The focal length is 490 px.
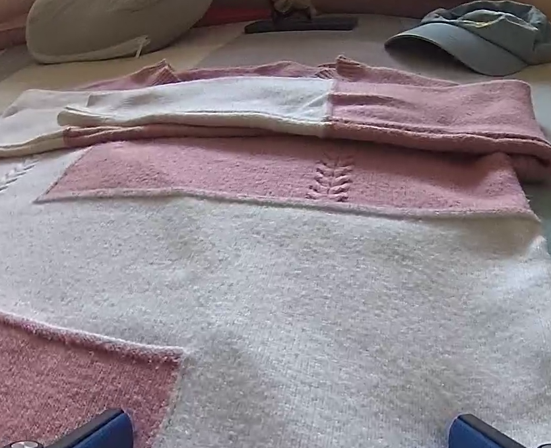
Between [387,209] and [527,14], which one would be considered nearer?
[387,209]

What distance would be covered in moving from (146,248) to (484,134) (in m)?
0.198

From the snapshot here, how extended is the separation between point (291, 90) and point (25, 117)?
25.4 centimetres

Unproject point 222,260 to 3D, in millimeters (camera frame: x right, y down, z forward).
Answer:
(-22, 15, 207)

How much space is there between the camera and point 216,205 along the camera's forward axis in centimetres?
24.2

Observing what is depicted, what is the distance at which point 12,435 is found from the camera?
138 millimetres

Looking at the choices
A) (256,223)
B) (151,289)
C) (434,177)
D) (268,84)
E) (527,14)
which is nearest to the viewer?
(151,289)

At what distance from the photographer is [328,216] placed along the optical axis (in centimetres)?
23.1

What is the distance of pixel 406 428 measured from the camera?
0.437 feet

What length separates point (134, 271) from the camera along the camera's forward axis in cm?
20.7

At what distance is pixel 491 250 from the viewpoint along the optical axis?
0.658 ft

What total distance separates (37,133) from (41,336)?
0.862 feet

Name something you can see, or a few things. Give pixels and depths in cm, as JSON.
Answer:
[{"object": "blue cap", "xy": [482, 36], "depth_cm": 51.3}]

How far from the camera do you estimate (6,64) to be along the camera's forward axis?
2.520ft

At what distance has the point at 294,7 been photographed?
0.685 m

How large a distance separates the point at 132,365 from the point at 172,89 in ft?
0.952

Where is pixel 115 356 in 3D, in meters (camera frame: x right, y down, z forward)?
(-0.058, 0.046, 0.165)

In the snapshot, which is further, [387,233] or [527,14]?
[527,14]
